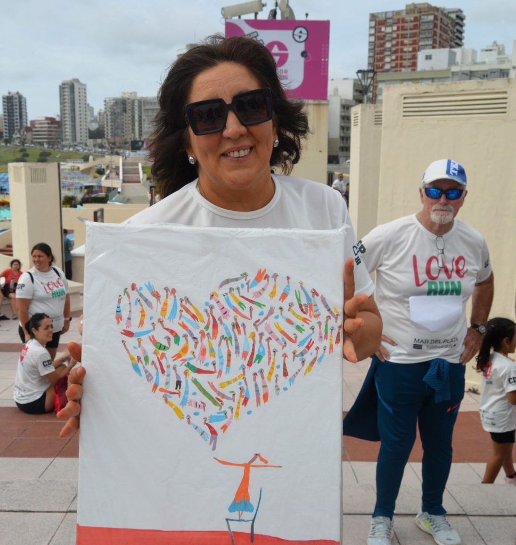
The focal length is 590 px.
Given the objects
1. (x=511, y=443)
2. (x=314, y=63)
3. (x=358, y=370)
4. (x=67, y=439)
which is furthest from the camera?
(x=314, y=63)

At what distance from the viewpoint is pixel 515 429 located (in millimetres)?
3916

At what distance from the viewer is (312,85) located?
16.8 meters

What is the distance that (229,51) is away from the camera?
1.71m

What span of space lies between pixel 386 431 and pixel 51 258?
503cm

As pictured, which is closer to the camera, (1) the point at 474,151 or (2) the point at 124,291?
(2) the point at 124,291

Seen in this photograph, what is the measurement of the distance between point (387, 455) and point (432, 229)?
44.7 inches

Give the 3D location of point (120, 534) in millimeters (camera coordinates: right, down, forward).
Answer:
(-352, 670, 1517)

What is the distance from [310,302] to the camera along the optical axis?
4.98 feet

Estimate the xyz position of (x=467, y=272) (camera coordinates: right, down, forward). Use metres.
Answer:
(1.05, 0.00, 2.96)

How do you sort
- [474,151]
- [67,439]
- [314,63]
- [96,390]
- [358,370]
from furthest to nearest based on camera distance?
[314,63]
[358,370]
[474,151]
[67,439]
[96,390]

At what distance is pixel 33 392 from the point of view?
219 inches

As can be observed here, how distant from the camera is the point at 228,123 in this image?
161cm

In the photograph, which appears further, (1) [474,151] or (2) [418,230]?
(1) [474,151]

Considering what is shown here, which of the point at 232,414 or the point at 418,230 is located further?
the point at 418,230

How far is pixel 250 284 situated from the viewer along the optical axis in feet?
4.98

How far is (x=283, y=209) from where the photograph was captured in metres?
1.78

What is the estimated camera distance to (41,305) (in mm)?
6547

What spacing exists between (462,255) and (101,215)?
61.2ft

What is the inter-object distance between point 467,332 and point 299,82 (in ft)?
48.6

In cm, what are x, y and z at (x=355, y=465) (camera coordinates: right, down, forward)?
(69, 136, 417)

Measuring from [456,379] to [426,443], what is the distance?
14.0 inches

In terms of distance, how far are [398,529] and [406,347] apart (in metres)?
0.99
